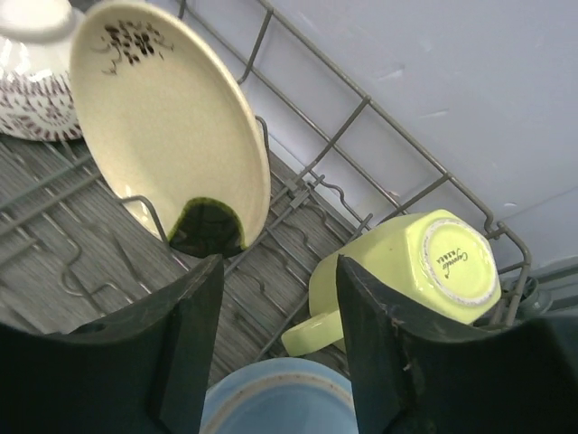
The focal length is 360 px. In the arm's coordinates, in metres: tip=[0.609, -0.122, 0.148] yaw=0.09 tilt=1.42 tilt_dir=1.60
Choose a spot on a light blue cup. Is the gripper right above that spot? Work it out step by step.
Light blue cup: pixel (287, 395)
Where the gripper would land: (212, 326)
Error right in the picture ≈ 0.016 m
Error up in the picture ≈ -0.049 m
Picture right, in the arm's axes = (cos(yaw), sin(yaw)) = (cos(0.09), sin(0.09)) = (0.996, 0.090)
Picture up, in the arm's axes = (-sin(yaw), cos(yaw)) = (-0.090, 0.996)
Move = error right × picture right + error up × picture up = 0.016 × (0.996, 0.090) + (-0.049) × (-0.090, 0.996) = (0.020, -0.047) m
Target = tip + move = (0.609, -0.122) + (0.020, -0.047) = (0.629, -0.169) m
Length of the move = √(0.020² + (-0.047)²) = 0.051 m
Lined up (within 0.02 m)? 0.051 ≥ 0.02, so no
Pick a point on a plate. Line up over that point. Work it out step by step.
Plate: pixel (173, 137)
Where the gripper would land: (212, 326)
Error right in the picture ≈ -0.051 m
Error up in the picture ≈ 0.089 m
Picture right, in the arm's axes = (cos(yaw), sin(yaw)) = (cos(0.09), sin(0.09)) = (0.996, 0.090)
Picture up, in the arm's axes = (-sin(yaw), cos(yaw)) = (-0.090, 0.996)
Move = error right × picture right + error up × picture up = -0.051 × (0.996, 0.090) + 0.089 × (-0.090, 0.996) = (-0.059, 0.084) m
Target = tip + move = (0.609, -0.122) + (-0.059, 0.084) = (0.550, -0.038) m
Length of the move = √((-0.059)² + 0.084²) = 0.103 m
Lined up already (within 0.02 m)? 0.103 ≥ 0.02, so no
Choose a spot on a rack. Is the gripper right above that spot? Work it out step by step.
Rack: pixel (77, 258)
Where the gripper would land: (212, 326)
Error right in the picture ≈ -0.093 m
Error up in the picture ≈ 0.035 m
Picture right, in the arm's axes = (cos(yaw), sin(yaw)) = (cos(0.09), sin(0.09)) = (0.996, 0.090)
Picture up, in the arm's axes = (-sin(yaw), cos(yaw)) = (-0.090, 0.996)
Move = error right × picture right + error up × picture up = -0.093 × (0.996, 0.090) + 0.035 × (-0.090, 0.996) = (-0.096, 0.026) m
Target = tip + move = (0.609, -0.122) + (-0.096, 0.026) = (0.513, -0.096) m
Length of the move = √((-0.096)² + 0.026²) = 0.099 m
Lined up (within 0.02 m)? 0.099 ≥ 0.02, so no
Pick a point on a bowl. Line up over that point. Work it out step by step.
Bowl: pixel (37, 27)
Where the gripper would land: (212, 326)
Error right in the picture ≈ -0.141 m
Error up in the picture ≈ 0.148 m
Picture right, in the arm's axes = (cos(yaw), sin(yaw)) = (cos(0.09), sin(0.09)) = (0.996, 0.090)
Picture up, in the arm's axes = (-sin(yaw), cos(yaw)) = (-0.090, 0.996)
Move = error right × picture right + error up × picture up = -0.141 × (0.996, 0.090) + 0.148 × (-0.090, 0.996) = (-0.154, 0.135) m
Target = tip + move = (0.609, -0.122) + (-0.154, 0.135) = (0.455, 0.013) m
Length of the move = √((-0.154)² + 0.135²) = 0.205 m
Lined up already (within 0.02 m)? 0.205 ≥ 0.02, so no
